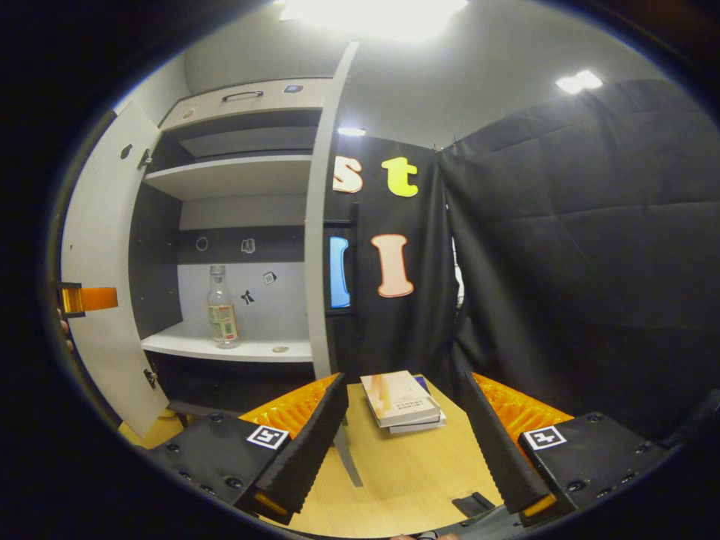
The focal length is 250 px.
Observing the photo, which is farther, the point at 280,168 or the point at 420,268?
the point at 420,268

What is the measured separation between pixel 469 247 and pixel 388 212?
41.3 cm

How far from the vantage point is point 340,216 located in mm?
998

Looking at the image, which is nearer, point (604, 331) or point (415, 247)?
point (604, 331)

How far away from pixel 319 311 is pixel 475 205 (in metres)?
0.939

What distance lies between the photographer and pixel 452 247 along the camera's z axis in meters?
1.075

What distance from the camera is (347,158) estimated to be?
103.9 cm

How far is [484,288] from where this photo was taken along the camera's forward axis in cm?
84.5

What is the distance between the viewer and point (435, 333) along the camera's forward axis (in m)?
1.029

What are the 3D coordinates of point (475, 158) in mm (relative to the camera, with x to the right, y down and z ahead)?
(500, -593, 894)

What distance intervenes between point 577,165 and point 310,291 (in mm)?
794

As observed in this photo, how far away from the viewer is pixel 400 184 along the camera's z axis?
1.118 m

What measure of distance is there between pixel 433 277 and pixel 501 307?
1.220 feet

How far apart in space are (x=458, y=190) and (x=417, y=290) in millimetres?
585

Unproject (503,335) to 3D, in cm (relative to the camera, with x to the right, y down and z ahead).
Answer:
(51.0, 27.3, 71.9)

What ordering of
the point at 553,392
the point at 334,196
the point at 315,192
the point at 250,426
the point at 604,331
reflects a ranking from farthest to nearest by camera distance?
the point at 334,196 → the point at 553,392 → the point at 604,331 → the point at 315,192 → the point at 250,426

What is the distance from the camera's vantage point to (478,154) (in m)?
0.865

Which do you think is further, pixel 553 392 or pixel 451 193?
pixel 451 193

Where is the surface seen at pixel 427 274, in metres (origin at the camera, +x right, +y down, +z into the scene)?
(0.306, 0.021, 1.059)

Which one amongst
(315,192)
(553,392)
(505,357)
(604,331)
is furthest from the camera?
(505,357)

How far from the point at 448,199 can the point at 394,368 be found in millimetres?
974

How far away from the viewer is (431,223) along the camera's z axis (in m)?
1.099

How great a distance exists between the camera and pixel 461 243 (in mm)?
992
